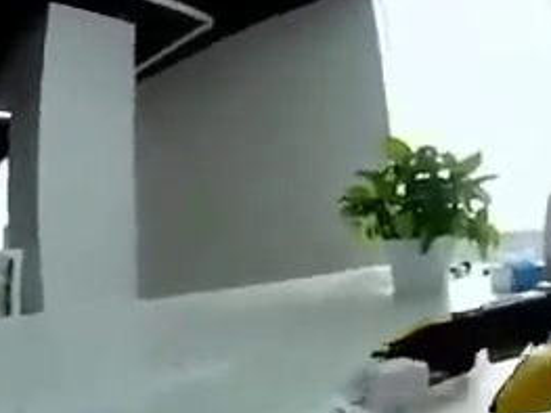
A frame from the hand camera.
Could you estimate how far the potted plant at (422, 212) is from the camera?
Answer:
Somewhere near 90.9cm.
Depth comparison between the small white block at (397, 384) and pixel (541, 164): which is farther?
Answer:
Pixel (541, 164) is the farther one.
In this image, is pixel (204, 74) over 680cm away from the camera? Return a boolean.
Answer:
false
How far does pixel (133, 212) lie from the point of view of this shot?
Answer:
Roughly 365.2cm.
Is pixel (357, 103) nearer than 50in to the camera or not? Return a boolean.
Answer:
false
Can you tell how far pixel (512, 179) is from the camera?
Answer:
Roughly 210.6cm.
